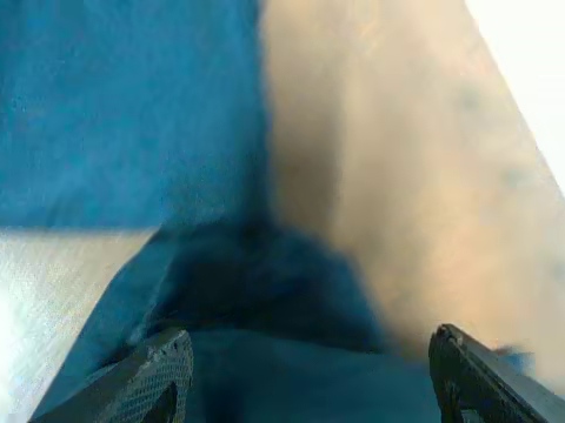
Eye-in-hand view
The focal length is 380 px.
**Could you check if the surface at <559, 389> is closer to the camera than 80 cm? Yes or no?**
yes

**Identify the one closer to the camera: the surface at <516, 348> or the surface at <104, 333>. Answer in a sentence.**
Of the surface at <516, 348> and the surface at <104, 333>, the one in front from the camera's view is the surface at <104, 333>.

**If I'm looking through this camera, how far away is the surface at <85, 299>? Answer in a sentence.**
The camera sees the surface at <85, 299> at a depth of 19 cm.

